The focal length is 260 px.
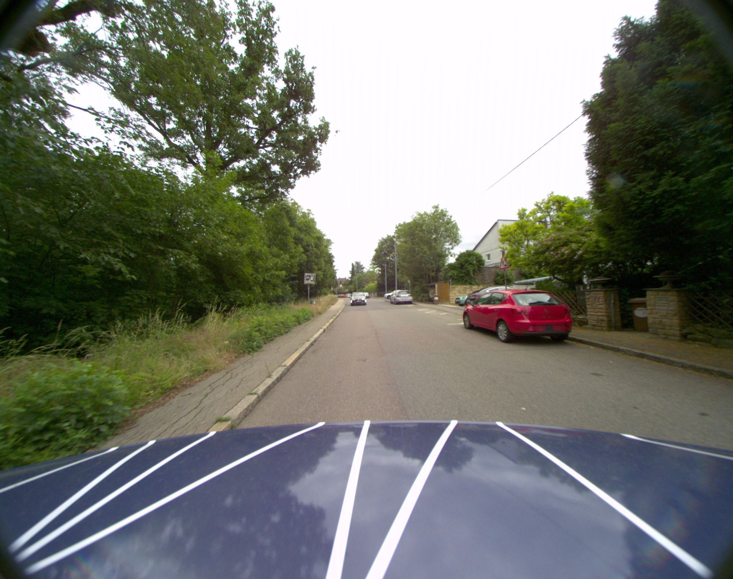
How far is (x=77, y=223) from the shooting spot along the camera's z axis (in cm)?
653

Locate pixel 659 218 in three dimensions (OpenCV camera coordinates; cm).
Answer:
(558, -142, 492)

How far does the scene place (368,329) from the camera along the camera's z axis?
10587mm

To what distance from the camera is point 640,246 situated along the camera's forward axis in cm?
557

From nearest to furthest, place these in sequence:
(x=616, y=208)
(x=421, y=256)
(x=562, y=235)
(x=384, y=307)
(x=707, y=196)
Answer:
(x=707, y=196), (x=616, y=208), (x=562, y=235), (x=384, y=307), (x=421, y=256)

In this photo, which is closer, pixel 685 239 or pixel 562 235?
pixel 685 239

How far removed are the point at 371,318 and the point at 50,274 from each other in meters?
12.2

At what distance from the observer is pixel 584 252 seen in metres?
8.53

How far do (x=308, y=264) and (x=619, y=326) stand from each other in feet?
69.1

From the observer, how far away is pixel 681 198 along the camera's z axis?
180 inches

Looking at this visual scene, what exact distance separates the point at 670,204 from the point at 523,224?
616 centimetres

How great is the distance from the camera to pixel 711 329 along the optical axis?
529 centimetres

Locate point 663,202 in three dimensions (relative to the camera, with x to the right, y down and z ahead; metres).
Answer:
(5.37, -1.63, 4.68)

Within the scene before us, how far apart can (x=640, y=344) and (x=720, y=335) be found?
1.23 metres

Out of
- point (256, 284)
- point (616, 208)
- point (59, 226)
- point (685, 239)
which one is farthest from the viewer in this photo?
point (256, 284)

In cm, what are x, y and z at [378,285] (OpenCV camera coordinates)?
(261, -178, 6591)

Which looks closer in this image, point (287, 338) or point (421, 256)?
point (287, 338)

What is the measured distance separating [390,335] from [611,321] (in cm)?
647

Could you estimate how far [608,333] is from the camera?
737 cm

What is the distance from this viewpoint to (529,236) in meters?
11.6

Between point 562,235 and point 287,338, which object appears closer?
point 287,338

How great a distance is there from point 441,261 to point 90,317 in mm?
24834

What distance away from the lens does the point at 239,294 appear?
38.6 ft
